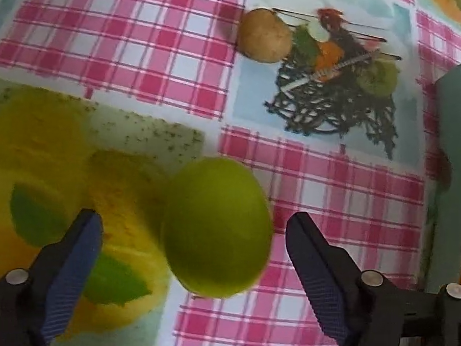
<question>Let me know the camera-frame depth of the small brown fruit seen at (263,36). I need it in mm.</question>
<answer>Approximately 125 mm.</answer>
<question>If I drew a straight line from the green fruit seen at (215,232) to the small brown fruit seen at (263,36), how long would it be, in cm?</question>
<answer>Best guess: 8.2 cm.</answer>
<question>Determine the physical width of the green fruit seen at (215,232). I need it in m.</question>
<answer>Maybe 0.034 m.</answer>
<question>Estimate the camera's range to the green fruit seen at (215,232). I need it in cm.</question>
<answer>Its depth is about 8.7 cm.</answer>
